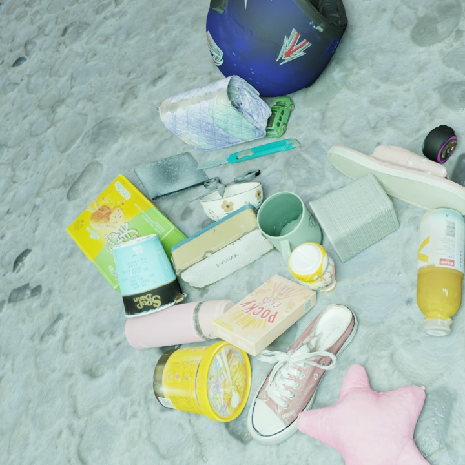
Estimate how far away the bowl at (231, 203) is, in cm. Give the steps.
Edge pixels: (203, 209), (262, 190)
True size across the line of sight: about 11.2 cm
Size in the image = sqrt((262 - 203)^2 + (209 - 190)^2) = 62 px
Focal length: about 590 px
Distance = focal length * true size / size in the image = 590 * 11.2 / 62 = 106.6 cm
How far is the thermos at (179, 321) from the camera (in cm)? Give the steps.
Edge pixels: (126, 319), (234, 304)
True size across the line of sight: about 18.1 cm
Size in the image = sqrt((234 - 126)^2 + (319 - 304)^2) = 109 px
Distance = focal length * true size / size in the image = 590 * 18.1 / 109 = 98.0 cm
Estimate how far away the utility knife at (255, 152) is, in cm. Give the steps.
Edge pixels: (197, 167), (298, 141)
True size across the line of sight: about 20.2 cm
Size in the image = sqrt((298 - 197)^2 + (167 - 141)^2) = 104 px
Distance = focal length * true size / size in the image = 590 * 20.2 / 104 = 114.6 cm
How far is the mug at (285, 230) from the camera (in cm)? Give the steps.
Edge pixels: (283, 192), (320, 244)
True size across the line of sight: about 10.5 cm
Size in the image = sqrt((320 - 283)^2 + (244 - 192)^2) = 64 px
Distance = focal length * true size / size in the image = 590 * 10.5 / 64 = 96.8 cm
